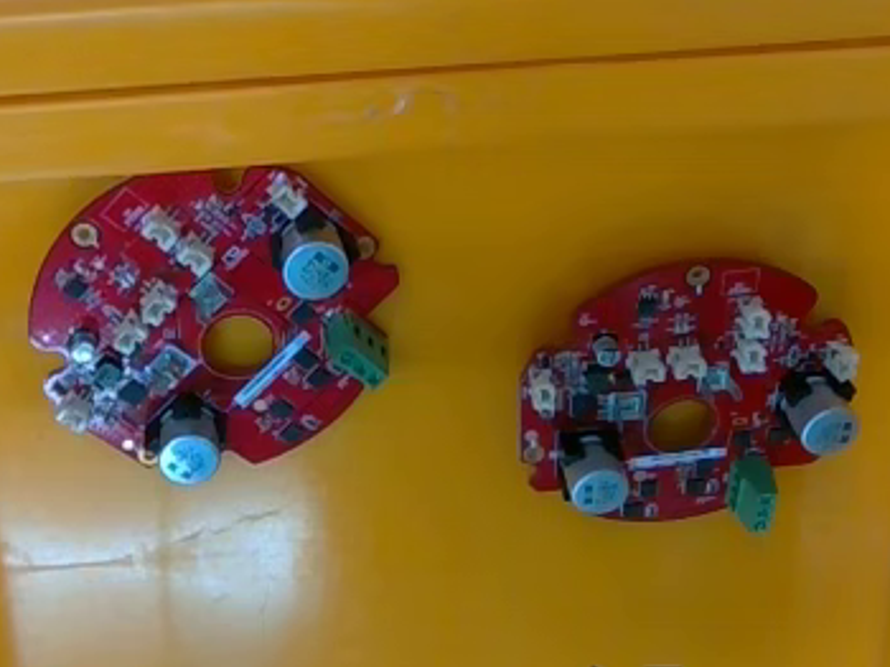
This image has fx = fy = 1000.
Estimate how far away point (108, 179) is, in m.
0.25
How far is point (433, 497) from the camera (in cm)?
29.5
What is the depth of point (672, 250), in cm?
27.0
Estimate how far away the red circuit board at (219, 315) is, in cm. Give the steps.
Real size ≈ 8.6 cm
Endpoints: (31, 315), (367, 315)
Size in pixels = 367 - 31 = 336 px
Distance = focal length * real size / size in pixels = 1000 * 8.6 / 336 = 25.6 cm
